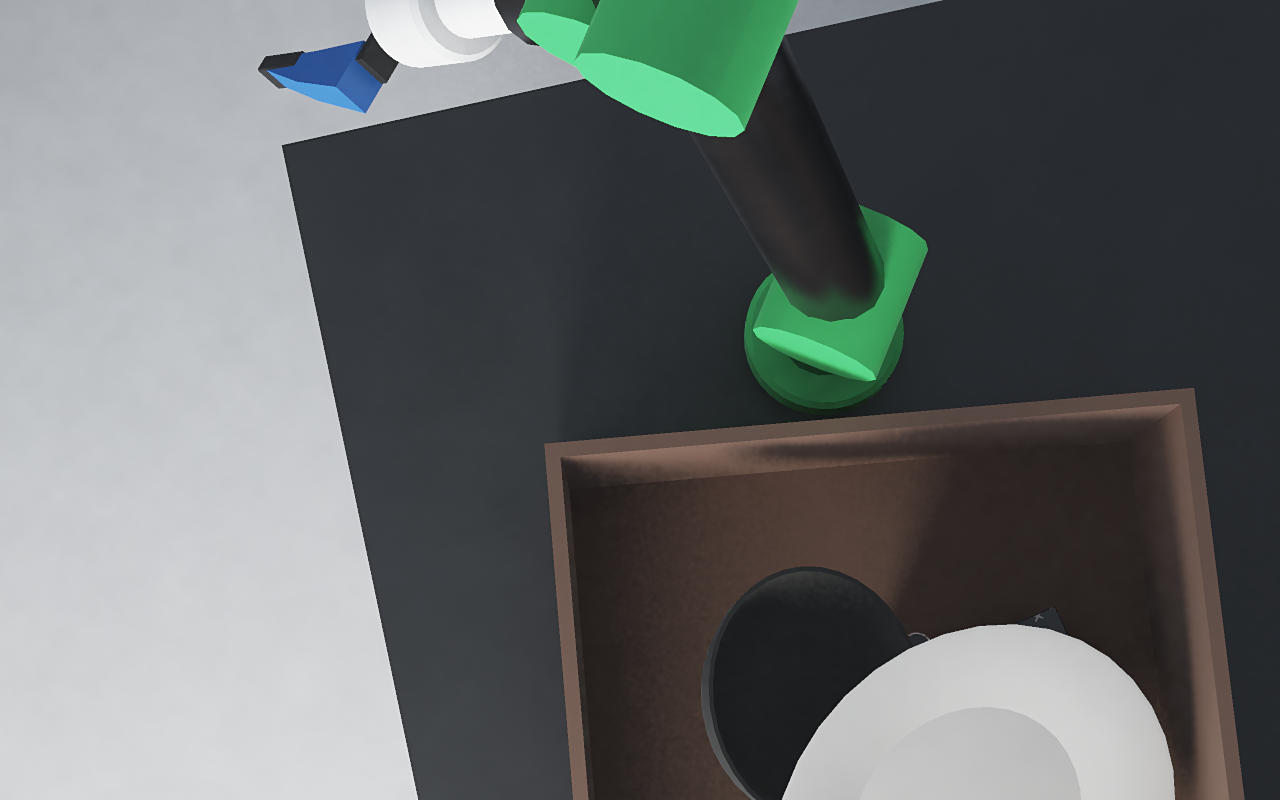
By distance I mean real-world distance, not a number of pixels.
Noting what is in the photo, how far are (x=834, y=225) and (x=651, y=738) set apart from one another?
459 millimetres

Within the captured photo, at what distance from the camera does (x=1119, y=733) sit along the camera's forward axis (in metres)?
1.504

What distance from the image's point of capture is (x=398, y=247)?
5.558 feet

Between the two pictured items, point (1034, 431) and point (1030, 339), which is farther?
point (1030, 339)

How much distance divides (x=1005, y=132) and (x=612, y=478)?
37.0 cm

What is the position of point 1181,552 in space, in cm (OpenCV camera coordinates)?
(33.9, 9.6, 153.7)

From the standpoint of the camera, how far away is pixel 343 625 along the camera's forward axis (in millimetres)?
2472

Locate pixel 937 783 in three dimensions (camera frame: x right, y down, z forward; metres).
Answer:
(0.180, 0.232, 1.482)

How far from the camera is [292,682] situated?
8.081 feet

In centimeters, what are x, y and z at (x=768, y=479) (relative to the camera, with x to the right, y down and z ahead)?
(8.7, 5.4, 166.5)

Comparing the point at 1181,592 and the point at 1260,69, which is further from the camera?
the point at 1260,69

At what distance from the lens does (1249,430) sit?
1.672 meters

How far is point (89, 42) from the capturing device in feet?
8.422

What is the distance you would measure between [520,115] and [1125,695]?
577 millimetres

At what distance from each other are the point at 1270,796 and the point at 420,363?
64.2 cm

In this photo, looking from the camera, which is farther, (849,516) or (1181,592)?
(849,516)

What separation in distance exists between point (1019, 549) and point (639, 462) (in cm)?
28.2

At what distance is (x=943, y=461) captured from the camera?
1.666 metres

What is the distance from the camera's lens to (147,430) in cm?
250.3

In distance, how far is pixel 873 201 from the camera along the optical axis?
1.698 metres

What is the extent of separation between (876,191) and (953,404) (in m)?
0.158
